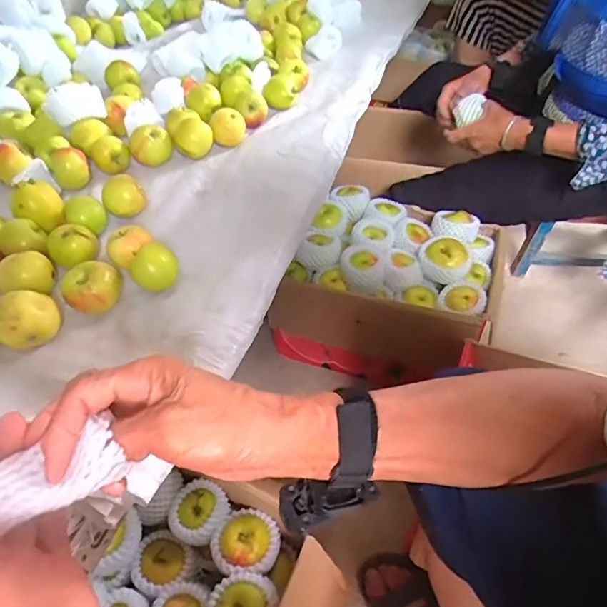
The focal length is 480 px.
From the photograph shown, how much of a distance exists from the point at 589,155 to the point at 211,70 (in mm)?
693

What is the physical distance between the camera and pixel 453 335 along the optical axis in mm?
802

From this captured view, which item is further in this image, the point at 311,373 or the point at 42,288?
the point at 311,373

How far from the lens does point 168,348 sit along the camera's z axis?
0.543 m

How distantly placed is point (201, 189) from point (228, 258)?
17.0cm

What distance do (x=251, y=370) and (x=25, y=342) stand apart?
21.64 inches

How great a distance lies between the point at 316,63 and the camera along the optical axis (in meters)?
1.032

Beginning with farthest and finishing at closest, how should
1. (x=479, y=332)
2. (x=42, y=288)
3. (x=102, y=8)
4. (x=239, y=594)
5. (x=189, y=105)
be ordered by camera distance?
(x=102, y=8) > (x=189, y=105) > (x=479, y=332) > (x=42, y=288) > (x=239, y=594)

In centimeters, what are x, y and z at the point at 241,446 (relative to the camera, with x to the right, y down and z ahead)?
(-3.6, 8.3, 27.6)

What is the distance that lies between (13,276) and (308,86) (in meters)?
0.675

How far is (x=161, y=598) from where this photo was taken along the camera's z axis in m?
0.570

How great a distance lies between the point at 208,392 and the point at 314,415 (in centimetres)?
6.6

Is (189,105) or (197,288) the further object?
(189,105)

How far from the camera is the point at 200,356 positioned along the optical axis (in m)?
0.521

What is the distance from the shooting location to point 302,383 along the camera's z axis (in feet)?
3.366

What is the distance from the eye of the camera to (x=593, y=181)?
777 millimetres

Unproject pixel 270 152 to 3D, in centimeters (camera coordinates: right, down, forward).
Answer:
(-5.6, -25.4, 80.4)

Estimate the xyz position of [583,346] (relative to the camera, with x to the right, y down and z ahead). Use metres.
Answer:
(0.596, 0.092, 1.015)

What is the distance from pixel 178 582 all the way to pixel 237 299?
1.154 feet

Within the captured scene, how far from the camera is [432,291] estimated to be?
848 millimetres

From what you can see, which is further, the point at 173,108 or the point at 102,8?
the point at 102,8

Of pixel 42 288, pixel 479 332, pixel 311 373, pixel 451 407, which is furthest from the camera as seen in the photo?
pixel 311 373

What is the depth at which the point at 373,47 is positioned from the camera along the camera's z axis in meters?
1.051
